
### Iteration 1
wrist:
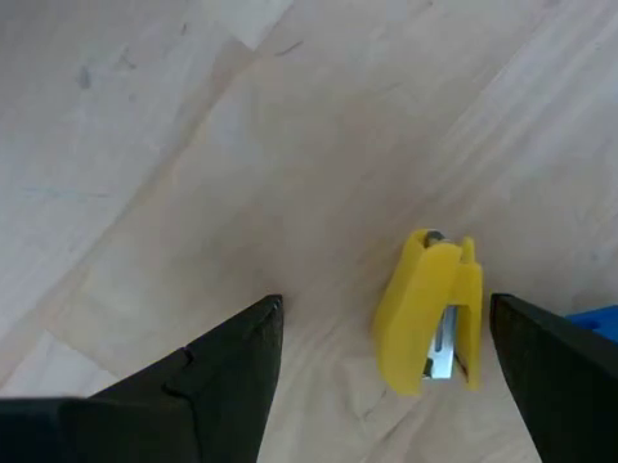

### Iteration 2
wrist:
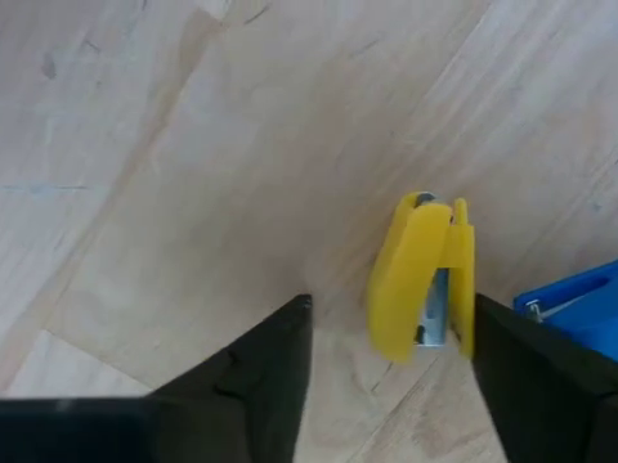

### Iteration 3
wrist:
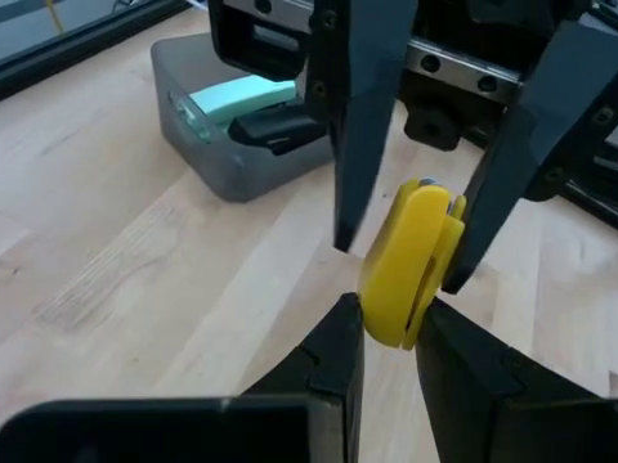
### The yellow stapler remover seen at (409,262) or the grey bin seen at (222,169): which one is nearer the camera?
Going with the yellow stapler remover.

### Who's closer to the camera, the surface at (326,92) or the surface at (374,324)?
It looks like the surface at (374,324) is nearer.

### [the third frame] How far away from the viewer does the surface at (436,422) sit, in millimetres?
The camera is 84 mm from the surface at (436,422).

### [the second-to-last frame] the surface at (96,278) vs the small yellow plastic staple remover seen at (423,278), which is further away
I'd go with the surface at (96,278).

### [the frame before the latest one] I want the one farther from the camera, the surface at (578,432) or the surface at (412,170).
The surface at (412,170) is more distant.

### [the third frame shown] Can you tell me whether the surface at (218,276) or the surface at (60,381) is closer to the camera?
The closer one is the surface at (60,381).

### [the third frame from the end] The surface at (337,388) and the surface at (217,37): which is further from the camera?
the surface at (337,388)

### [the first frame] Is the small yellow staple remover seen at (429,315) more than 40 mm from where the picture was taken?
Yes

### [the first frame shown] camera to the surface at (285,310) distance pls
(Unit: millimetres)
Looks like 114 mm.

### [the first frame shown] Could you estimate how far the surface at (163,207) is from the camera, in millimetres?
Around 109 mm.

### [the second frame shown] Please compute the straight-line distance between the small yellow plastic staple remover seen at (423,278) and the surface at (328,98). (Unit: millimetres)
Best guess: 47 mm.

